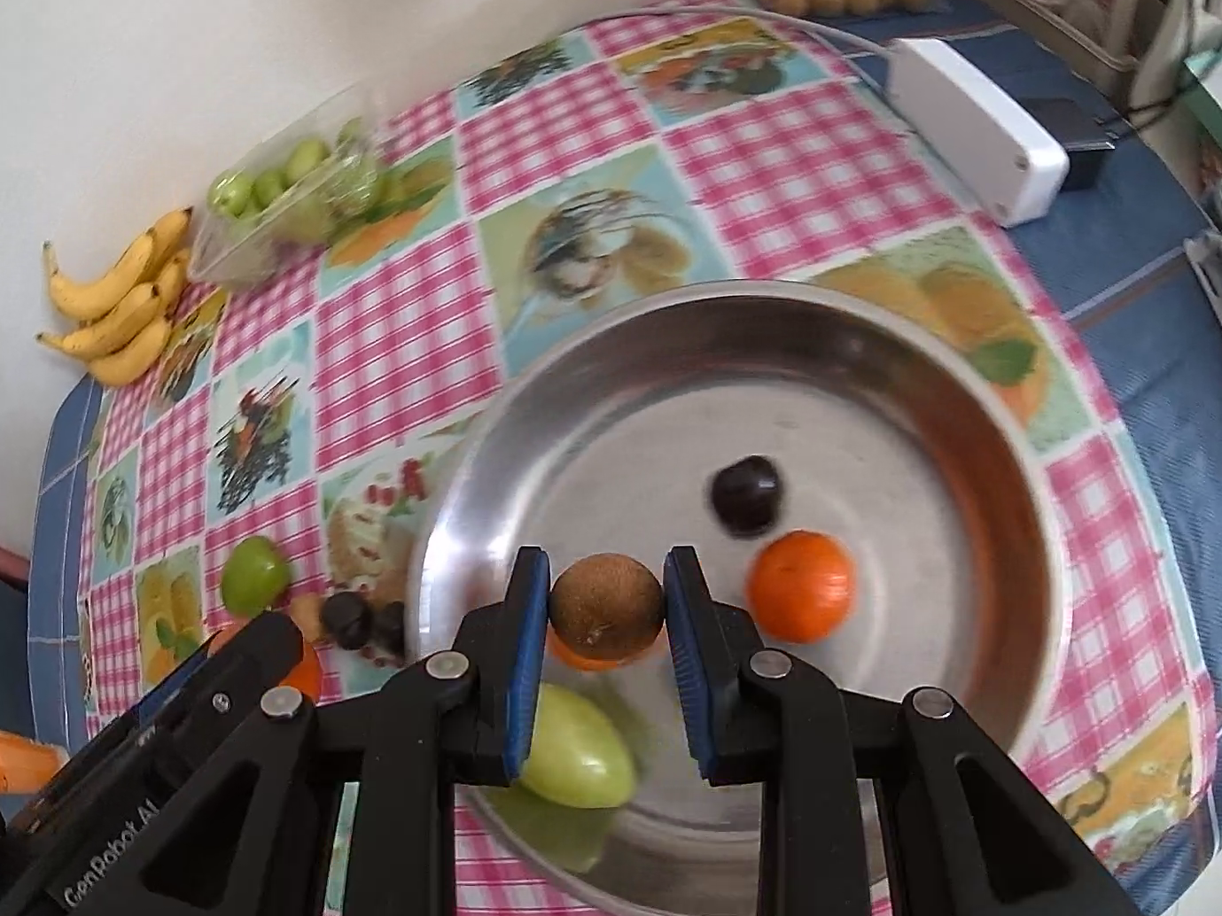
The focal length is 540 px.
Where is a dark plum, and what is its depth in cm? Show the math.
Position in the image: (743, 493)
Endpoints: (714, 516), (783, 481)
Apparent size = √((783 − 714)² + (516 − 481)²) = 77 px
Real size ≈ 2.7 cm
Distance = focal length × real size ÷ apparent size = 540 × 2.7 ÷ 77 = 18.9 cm
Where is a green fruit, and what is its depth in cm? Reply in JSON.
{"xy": [581, 759], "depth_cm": 15.6}
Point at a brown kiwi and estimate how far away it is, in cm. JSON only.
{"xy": [605, 606], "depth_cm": 10.9}
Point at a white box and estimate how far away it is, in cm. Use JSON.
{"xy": [980, 126], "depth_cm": 18.4}
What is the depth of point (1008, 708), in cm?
12.1
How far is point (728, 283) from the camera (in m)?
0.20
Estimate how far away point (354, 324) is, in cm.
30.9
